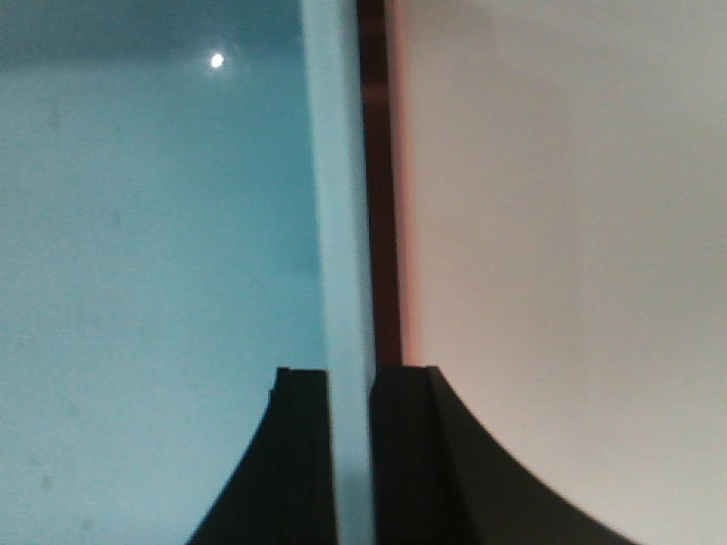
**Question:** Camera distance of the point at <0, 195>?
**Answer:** 19.3 centimetres

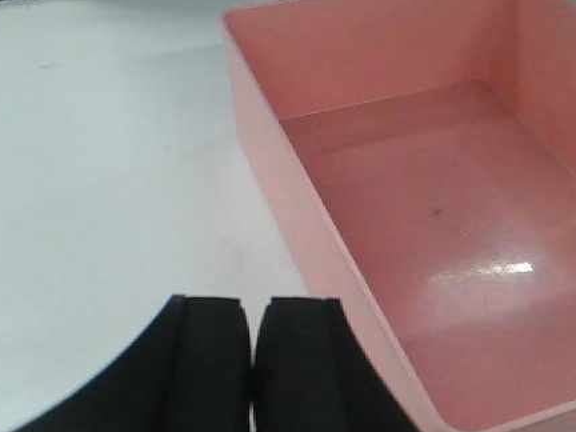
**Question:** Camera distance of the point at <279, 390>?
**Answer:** 8.4 centimetres

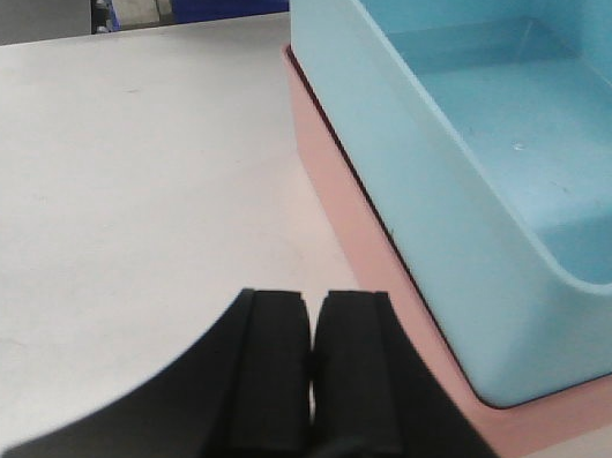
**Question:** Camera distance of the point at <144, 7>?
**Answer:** 57.7 centimetres

